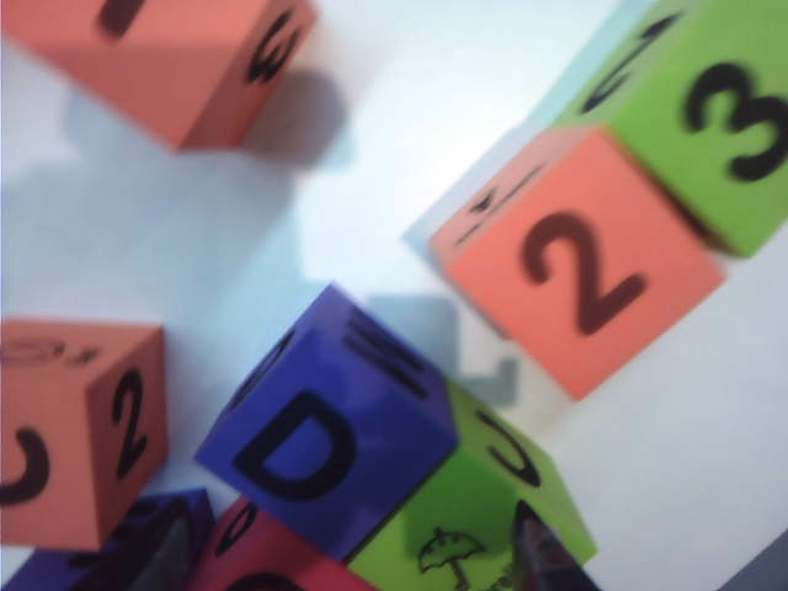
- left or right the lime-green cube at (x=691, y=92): right
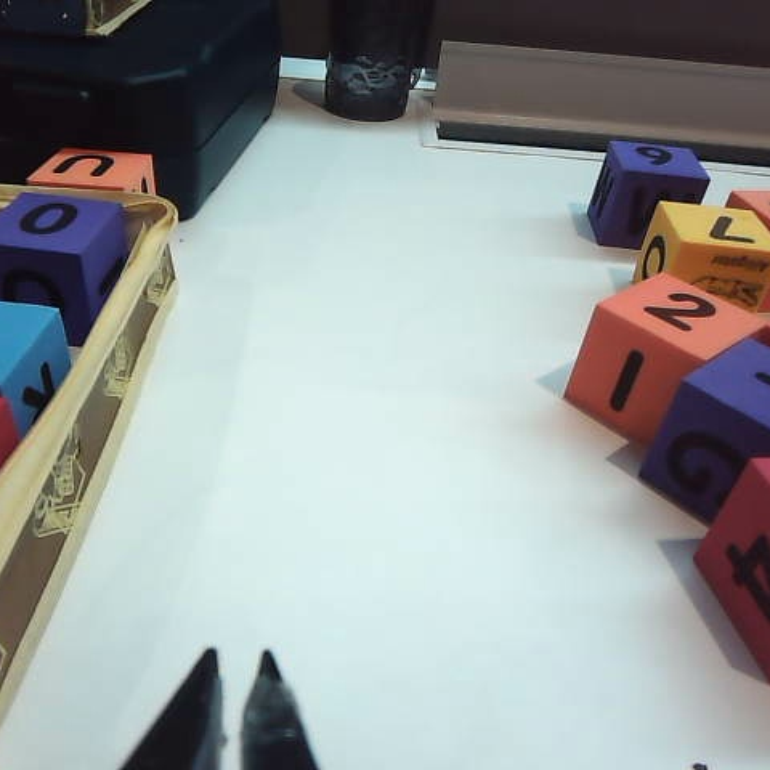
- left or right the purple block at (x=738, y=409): right
